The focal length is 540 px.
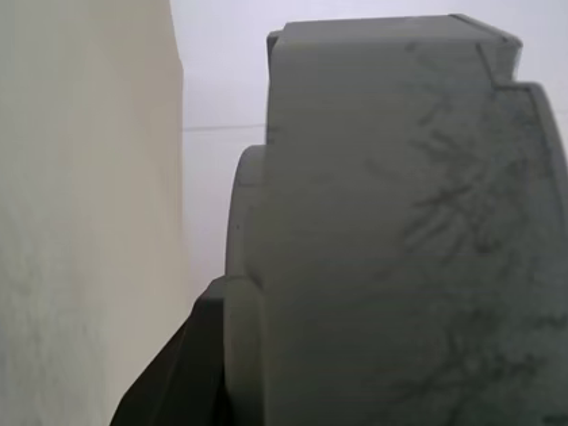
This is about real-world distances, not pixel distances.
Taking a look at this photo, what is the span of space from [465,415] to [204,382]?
0.103 ft

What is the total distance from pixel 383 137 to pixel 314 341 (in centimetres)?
2.5

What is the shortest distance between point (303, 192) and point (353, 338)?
1.8 centimetres

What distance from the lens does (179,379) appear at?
0.067 metres

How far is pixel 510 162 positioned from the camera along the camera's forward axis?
0.060 meters

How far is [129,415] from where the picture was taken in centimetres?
6.5

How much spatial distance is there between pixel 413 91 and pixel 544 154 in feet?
0.057

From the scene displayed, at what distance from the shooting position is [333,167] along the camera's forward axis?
0.207 feet

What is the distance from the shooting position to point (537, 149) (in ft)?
0.203

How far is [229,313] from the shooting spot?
0.072 m

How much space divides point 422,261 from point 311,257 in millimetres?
12

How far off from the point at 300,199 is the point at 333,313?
14mm

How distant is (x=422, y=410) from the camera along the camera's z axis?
0.057 metres

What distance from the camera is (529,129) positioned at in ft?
0.207

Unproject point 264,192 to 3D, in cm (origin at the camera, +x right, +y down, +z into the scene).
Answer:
(-0.2, -0.2, 6.3)

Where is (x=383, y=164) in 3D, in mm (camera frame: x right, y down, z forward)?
(12, -6, 63)

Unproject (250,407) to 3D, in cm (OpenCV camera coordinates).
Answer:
(-0.4, 2.5, 6.8)

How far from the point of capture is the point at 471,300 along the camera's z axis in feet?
0.190
